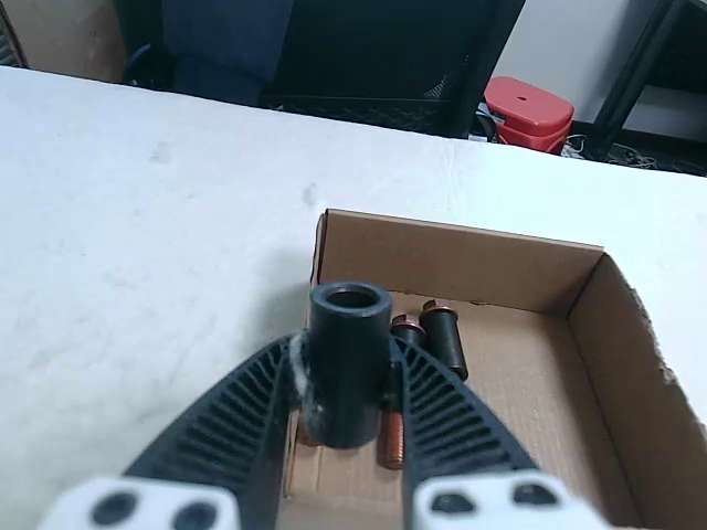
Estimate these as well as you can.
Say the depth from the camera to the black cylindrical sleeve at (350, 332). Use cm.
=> 11.3
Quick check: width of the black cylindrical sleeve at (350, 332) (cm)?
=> 1.9
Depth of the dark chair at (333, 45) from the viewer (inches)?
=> 23.4
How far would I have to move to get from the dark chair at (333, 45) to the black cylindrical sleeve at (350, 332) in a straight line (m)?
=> 0.557
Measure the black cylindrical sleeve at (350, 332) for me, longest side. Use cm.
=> 4.1
